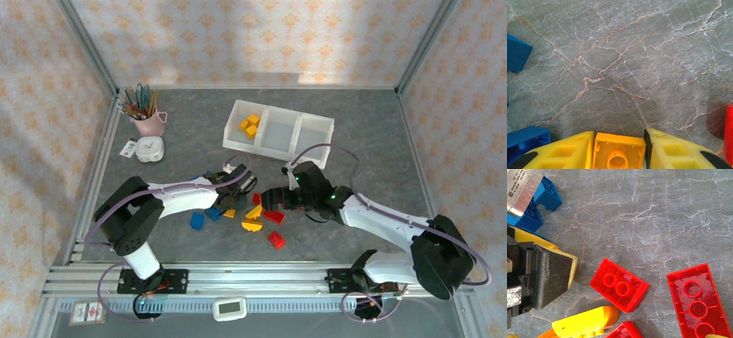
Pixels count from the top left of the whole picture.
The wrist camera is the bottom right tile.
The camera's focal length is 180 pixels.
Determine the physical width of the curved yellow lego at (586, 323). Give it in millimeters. 25 mm
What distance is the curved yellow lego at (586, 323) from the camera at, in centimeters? 16.5 cm
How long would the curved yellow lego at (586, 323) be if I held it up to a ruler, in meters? 0.064 m
